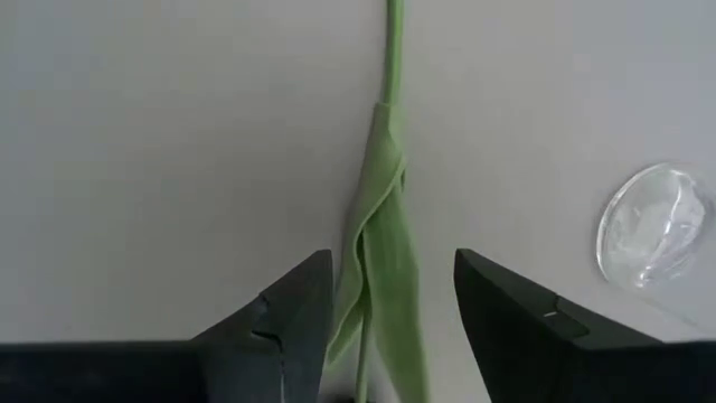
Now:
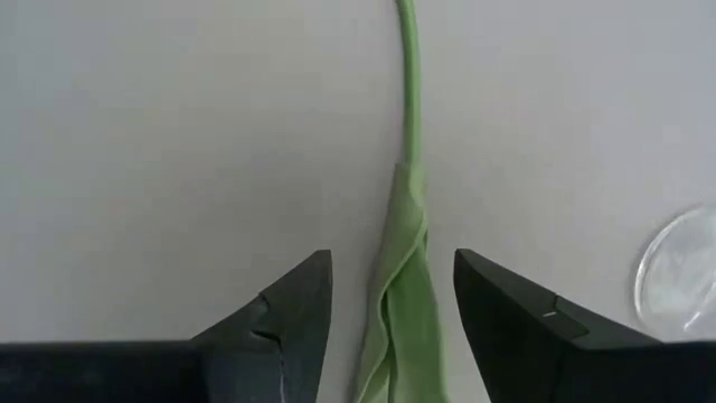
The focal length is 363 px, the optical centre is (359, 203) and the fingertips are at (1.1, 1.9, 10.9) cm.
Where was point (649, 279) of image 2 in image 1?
[610, 230]
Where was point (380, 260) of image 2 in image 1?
[357, 199]
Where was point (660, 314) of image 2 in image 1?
[619, 263]
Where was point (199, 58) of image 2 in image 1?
out of view
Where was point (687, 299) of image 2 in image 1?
[643, 249]
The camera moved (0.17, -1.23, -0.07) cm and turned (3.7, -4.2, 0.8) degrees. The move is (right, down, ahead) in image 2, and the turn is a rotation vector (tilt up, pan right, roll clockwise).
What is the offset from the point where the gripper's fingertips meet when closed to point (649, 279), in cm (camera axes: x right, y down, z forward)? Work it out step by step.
Same point in image 1: (610, 230)
Lens distortion: small
Without the rotation = (610, 230) rotated by (-3.7, 4.2, -0.8) degrees = (654, 252)
Parallax in y = 252 − 279 = -27 px
Pixels from centre = 252 − 203 = 49 px
Depth = (focal length × move down − pixels from centre × move ahead) / parallax = (363 × (-1.23) − 49 × (-0.07)) / (-27) = (-446.49 − (-3.43)) / (-27) = -443.06 / (-27) = 16.4 cm
Right of the camera ≈ 13.3 cm
Down from the camera ≈ 3.5 cm
From the fingertips = (right, down, depth) − fingertips = (13.3, 3.5, 16.4) − (1.1, 1.9, 10.9) = (12.2, 1.6, 5.5) cm
If I closed now, would that point be between the fingertips? no
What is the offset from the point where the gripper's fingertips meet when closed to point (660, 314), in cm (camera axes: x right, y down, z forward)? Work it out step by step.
Same point in image 1: (619, 263)
Lens distortion: small
Without the rotation = (619, 263) rotated by (-3.7, 4.2, -0.8) degrees = (666, 288)
Parallax in y = 288 − 314 = -26 px
Pixels from centre = 288 − 203 = 85 px
Depth = (focal length × move down − pixels from centre × move ahead) / parallax = (363 × (-1.23) − 85 × (-0.07)) / (-26) = (-446.49 − (-5.95)) / (-26) = -440.54 / (-26) = 16.9 cm
Right of the camera ≈ 14.2 cm
Down from the camera ≈ 5.2 cm
From the fingertips = (right, down, depth) − fingertips = (14.2, 5.2, 16.9) − (1.1, 1.9, 10.9) = (13.1, 3.3, 6.0) cm
If I closed now, would that point be between the fingertips? no
